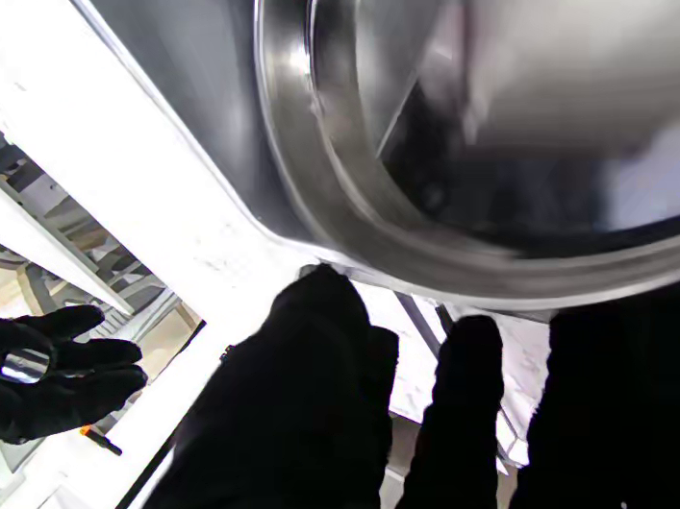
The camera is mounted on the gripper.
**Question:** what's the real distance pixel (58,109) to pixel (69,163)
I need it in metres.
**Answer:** 0.15 metres

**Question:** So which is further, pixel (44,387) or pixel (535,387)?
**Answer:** pixel (535,387)

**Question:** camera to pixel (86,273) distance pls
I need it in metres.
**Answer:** 1.40 metres

